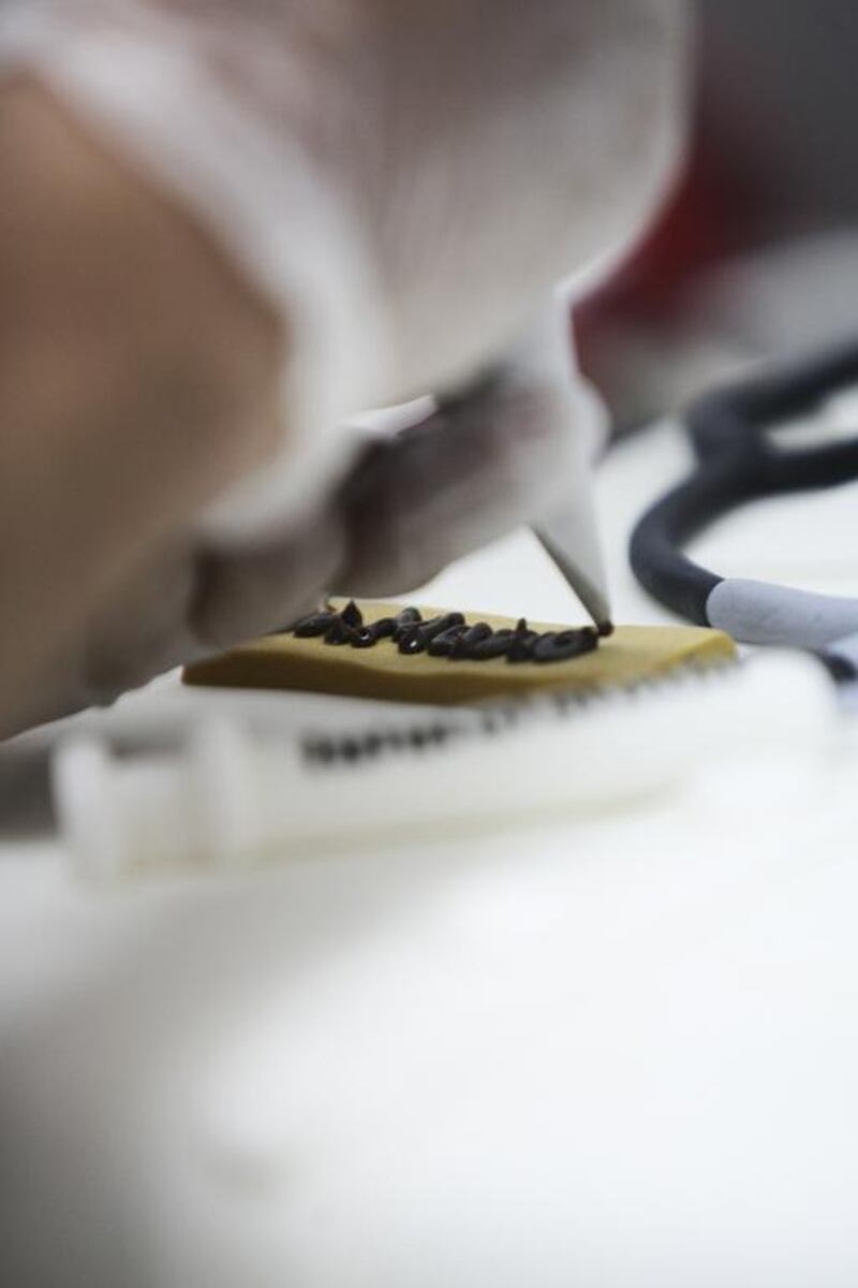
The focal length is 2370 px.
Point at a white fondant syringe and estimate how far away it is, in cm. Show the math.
Pixel: (427, 771)
Edge pixels: (60, 822), (832, 706)
Size in pixels = sqrt((832 - 60)**2 + (822 - 706)**2) = 781 px
Real size ~ 9.9 cm
Depth = focal length * real size / size in pixels = 2370 * 9.9 / 781 = 30.0 cm
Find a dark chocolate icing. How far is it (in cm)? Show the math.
Pixel: (446, 635)
Edge pixels: (292, 627), (595, 645)
Size in pixels = sqrt((595 - 292)**2 + (645 - 627)**2) = 304 px
Real size ~ 4.9 cm
Depth = focal length * real size / size in pixels = 2370 * 4.9 / 304 = 38.2 cm
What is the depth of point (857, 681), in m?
0.349
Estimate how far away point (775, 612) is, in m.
0.401
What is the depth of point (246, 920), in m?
0.297
